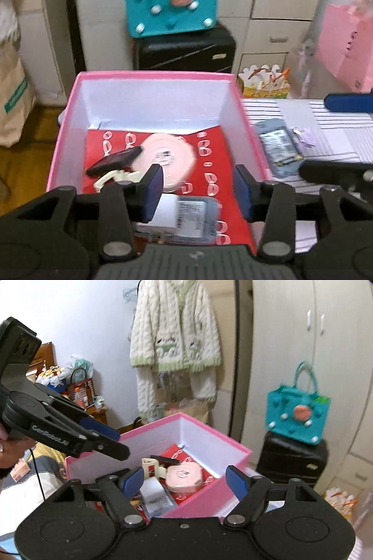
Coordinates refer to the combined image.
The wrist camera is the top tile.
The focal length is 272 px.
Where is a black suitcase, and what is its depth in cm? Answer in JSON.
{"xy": [184, 53], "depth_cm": 88.5}
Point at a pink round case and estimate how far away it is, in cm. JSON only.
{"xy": [168, 157], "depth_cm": 33.2}
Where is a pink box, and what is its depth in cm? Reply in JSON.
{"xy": [152, 75], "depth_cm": 34.1}
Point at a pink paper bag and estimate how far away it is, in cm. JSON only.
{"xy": [349, 46], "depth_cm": 88.4}
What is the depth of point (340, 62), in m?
0.935
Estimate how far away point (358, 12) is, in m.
0.843
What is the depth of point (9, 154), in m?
1.055
